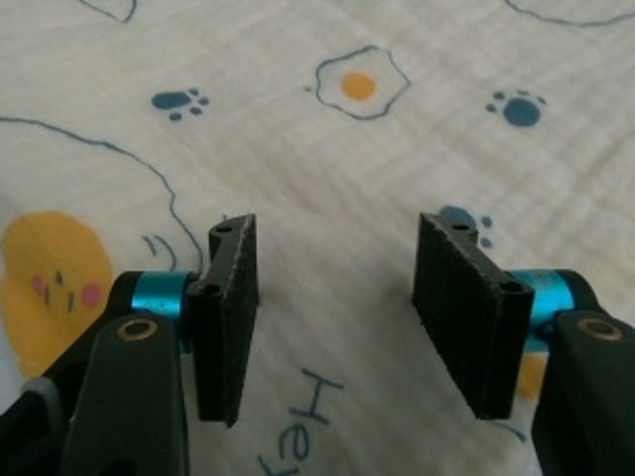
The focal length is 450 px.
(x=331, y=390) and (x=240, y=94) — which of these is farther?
(x=240, y=94)

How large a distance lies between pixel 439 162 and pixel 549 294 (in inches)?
2.33

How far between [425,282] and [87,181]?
90 mm

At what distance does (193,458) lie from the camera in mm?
91

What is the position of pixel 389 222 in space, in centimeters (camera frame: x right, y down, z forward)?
(1.8, -0.4, 11.8)

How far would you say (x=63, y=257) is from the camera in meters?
0.11

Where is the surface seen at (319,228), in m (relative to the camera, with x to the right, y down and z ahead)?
(0.000, -0.002, 0.116)

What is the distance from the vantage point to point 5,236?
0.11 meters

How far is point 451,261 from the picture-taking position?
78mm

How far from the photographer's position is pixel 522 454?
95 mm

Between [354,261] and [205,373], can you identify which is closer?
[205,373]

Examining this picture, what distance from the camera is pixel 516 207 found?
12.1 centimetres

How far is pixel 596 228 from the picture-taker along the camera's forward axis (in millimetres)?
120

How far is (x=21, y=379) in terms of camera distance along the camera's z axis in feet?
0.28

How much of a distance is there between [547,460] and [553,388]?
0.01 m

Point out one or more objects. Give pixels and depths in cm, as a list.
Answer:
- cloth (350, 121): 13.1 cm

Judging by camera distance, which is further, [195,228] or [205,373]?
[195,228]

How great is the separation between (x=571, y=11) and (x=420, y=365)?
0.13 metres
